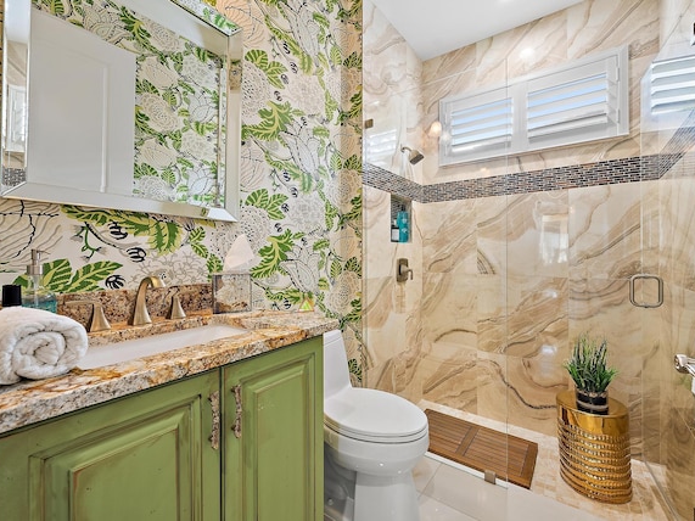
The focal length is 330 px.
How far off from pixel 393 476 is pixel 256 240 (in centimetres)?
112

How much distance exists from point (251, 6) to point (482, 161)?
1651 mm

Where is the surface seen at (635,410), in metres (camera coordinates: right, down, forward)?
(1.63, 0.85, 1.79)

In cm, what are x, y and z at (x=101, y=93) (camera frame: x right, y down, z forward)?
(-76, -52, 103)

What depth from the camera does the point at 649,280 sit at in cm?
176

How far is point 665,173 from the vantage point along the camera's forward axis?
1.58m

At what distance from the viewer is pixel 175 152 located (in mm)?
1224

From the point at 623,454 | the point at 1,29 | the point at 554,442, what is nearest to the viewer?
the point at 1,29

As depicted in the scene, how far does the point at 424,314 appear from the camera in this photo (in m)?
2.43

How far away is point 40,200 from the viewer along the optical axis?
0.91 metres

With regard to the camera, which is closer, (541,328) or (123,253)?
(123,253)

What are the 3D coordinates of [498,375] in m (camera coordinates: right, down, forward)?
(1.02, 0.78, 2.17)

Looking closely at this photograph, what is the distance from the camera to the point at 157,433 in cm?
67

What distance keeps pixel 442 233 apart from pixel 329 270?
1.04 metres

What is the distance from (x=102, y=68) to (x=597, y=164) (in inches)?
95.9

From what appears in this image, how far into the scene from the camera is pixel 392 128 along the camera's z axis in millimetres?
2154

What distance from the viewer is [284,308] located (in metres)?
1.58

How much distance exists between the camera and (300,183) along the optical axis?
5.43 ft

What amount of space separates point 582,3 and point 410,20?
1.05 metres

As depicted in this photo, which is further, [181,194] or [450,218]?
[450,218]

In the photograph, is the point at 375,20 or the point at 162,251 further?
the point at 375,20

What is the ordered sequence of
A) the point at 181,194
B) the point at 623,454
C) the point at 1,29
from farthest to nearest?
the point at 623,454, the point at 181,194, the point at 1,29

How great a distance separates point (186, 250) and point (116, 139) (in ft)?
1.35
